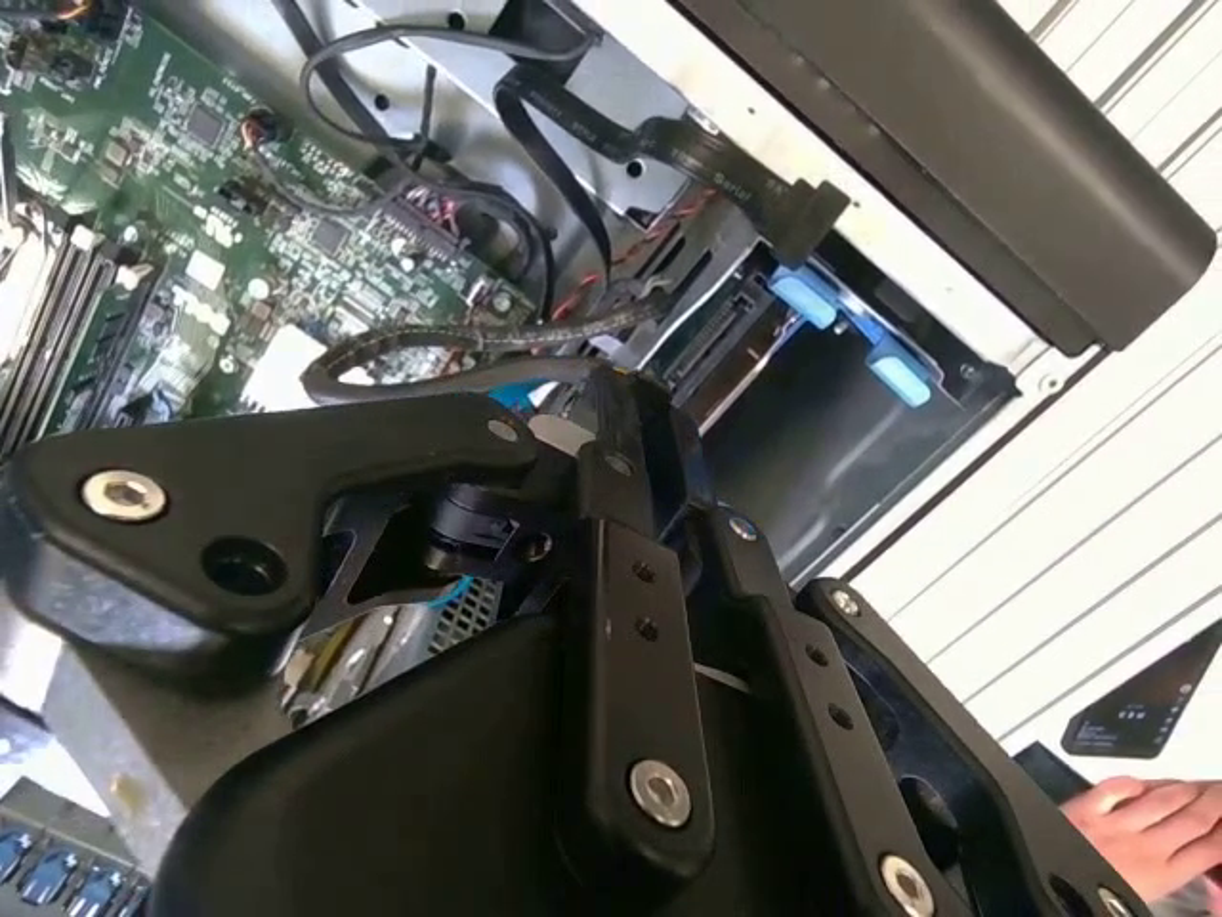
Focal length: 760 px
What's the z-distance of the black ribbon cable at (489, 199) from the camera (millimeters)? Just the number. 293
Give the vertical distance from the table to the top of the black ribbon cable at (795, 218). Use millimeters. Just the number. 196
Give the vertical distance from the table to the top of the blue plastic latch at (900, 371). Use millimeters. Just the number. 155
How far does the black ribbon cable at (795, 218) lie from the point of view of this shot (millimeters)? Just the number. 122
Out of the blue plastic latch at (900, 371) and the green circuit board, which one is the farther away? green circuit board
